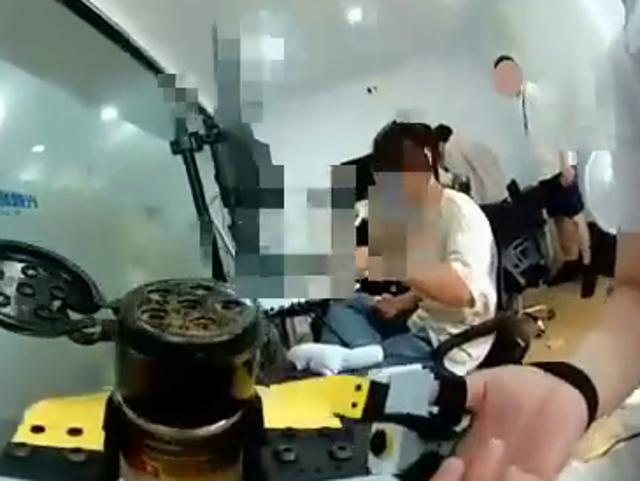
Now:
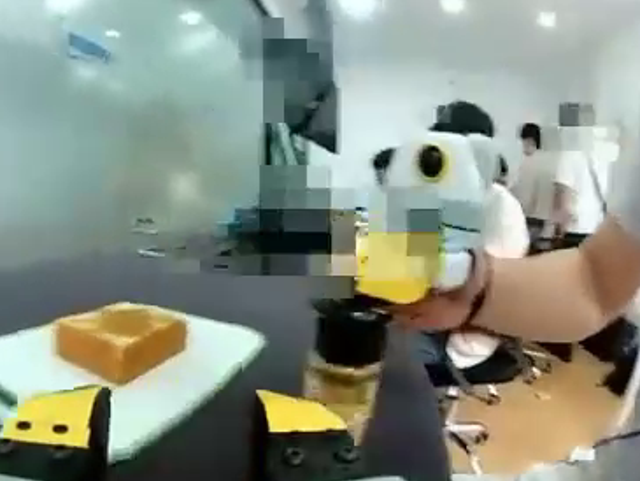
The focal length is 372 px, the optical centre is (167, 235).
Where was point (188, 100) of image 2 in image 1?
[123, 213]
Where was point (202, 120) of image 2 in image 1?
[143, 227]
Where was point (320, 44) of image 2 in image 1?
[238, 126]
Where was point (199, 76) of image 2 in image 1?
[127, 183]
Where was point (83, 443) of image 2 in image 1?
on the gripper
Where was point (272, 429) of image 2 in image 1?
on the gripper
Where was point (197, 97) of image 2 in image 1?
[131, 206]
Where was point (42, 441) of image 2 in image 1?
on the gripper
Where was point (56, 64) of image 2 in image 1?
out of view
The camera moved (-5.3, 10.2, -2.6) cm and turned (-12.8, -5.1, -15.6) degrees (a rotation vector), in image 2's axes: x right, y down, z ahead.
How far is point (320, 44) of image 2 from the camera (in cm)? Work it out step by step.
Same point in image 1: (238, 126)
Lens distortion: too large to triangulate
Depth by eye ≈ 79.9 cm
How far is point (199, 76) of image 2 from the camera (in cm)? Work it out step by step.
Same point in image 1: (127, 183)
Lens distortion: too large to triangulate
Depth by eye ≈ 135.4 cm
